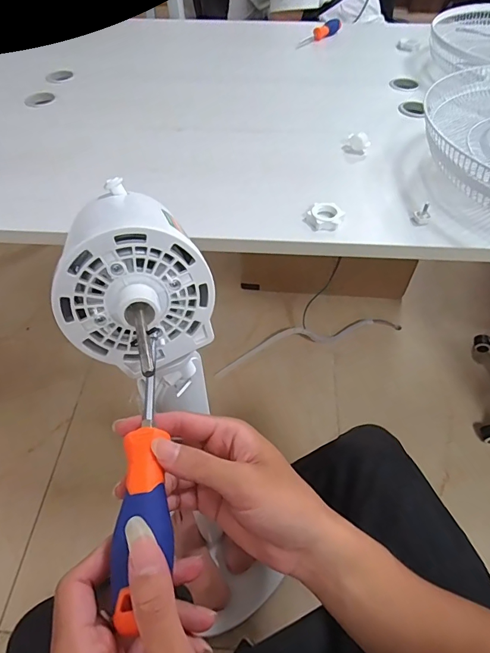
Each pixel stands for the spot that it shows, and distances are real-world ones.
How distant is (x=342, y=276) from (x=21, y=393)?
1273mm

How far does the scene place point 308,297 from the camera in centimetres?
158.3

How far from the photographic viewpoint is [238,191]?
0.749m

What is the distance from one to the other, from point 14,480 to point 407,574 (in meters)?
1.162

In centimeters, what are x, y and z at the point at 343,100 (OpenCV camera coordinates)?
(21.8, -50.0, 91.2)

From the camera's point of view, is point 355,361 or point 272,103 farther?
point 355,361

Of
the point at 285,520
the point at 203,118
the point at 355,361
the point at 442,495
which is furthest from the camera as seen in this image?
the point at 355,361

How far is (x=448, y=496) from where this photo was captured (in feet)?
3.760

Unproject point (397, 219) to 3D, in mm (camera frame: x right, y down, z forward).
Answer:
(240, -169, 647)

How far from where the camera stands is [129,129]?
0.848 meters

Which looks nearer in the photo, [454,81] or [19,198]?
[19,198]

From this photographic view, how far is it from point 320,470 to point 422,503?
0.149 m

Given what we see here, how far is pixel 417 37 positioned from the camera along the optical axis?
3.657ft

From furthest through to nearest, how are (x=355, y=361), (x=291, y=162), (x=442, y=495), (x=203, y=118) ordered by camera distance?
(x=355, y=361)
(x=442, y=495)
(x=203, y=118)
(x=291, y=162)

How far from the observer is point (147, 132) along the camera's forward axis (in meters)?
0.837

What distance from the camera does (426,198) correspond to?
0.675 metres

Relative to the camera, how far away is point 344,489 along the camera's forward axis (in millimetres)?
584

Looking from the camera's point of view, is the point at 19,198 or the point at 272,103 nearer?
the point at 19,198

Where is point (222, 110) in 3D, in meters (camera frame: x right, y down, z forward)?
(-0.047, -0.441, 0.840)

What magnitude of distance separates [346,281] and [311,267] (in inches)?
8.92

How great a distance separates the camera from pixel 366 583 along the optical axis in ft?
0.847

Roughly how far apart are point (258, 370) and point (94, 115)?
83.4 cm

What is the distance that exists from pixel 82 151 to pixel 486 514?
1344mm
